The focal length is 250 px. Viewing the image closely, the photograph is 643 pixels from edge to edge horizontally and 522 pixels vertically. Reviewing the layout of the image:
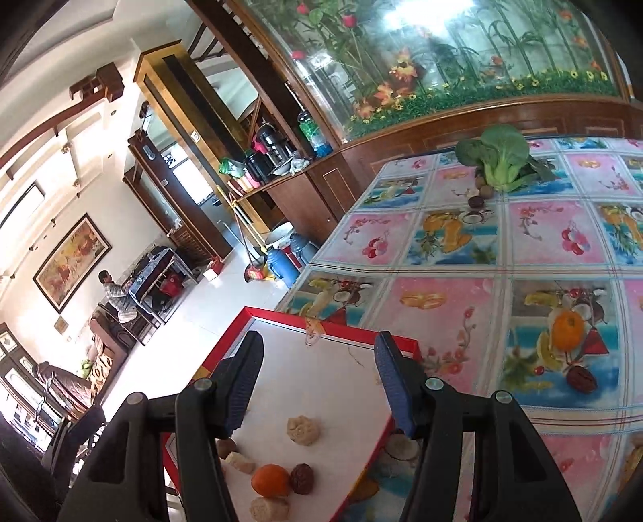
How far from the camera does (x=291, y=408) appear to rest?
8.53 inches

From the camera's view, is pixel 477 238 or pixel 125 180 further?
pixel 125 180

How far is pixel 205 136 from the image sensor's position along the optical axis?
5.360 feet

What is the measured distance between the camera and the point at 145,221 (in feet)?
12.783

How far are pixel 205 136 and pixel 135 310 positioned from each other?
101.83 inches

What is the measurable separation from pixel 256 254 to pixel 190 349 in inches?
44.79

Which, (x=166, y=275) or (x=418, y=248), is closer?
(x=418, y=248)

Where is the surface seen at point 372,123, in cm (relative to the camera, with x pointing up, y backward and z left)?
(78.2, -112.0, -28.3)

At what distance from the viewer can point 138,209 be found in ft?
12.377

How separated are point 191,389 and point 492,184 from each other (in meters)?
0.400

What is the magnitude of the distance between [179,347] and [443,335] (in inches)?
103.08

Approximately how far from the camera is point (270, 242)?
196.4 cm

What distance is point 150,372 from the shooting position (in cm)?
215.2

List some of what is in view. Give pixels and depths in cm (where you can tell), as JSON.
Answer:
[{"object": "date", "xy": [581, 380]}, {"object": "bok choy", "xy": [500, 154], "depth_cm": 24.9}, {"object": "fruit-print cloth", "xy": [461, 297], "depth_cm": 21.7}]

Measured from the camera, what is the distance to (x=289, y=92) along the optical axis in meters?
1.273

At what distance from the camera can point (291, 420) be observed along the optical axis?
186mm

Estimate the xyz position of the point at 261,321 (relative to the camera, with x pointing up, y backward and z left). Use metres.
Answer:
(-0.072, -0.347, 0.083)

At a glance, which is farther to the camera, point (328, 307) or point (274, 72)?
point (274, 72)
